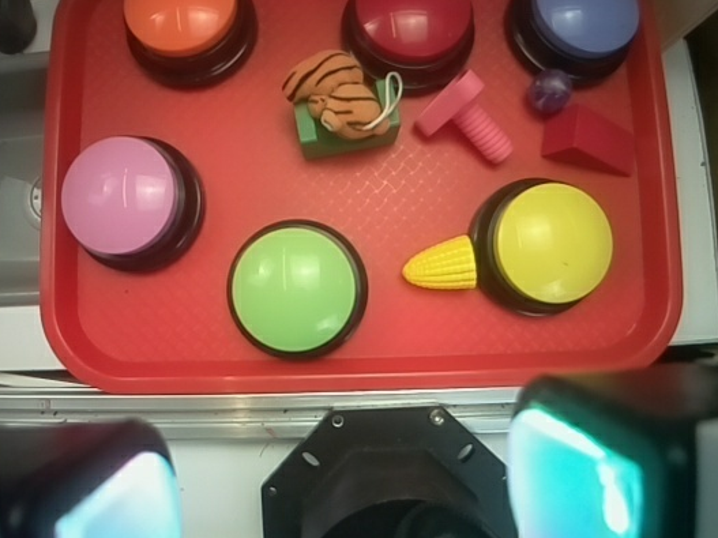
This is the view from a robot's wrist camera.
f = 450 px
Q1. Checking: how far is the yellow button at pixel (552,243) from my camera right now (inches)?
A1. 10.2 inches.

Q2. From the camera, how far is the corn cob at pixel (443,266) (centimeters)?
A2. 26.9 centimeters.

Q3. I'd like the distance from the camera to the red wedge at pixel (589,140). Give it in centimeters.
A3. 28.8 centimeters.

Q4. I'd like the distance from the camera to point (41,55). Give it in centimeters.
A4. 29.7 centimeters.

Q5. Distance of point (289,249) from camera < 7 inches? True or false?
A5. False.

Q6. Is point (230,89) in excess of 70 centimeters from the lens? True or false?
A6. False.

